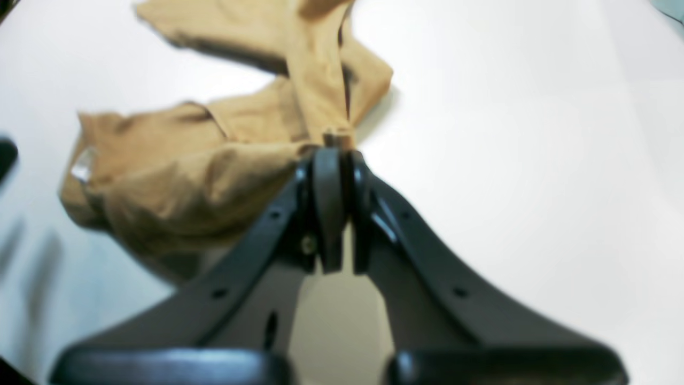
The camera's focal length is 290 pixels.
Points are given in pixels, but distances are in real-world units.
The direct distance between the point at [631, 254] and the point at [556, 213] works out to 2.4 in.
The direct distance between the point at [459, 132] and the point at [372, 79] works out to 3.9 in.
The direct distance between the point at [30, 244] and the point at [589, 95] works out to 21.4 in.
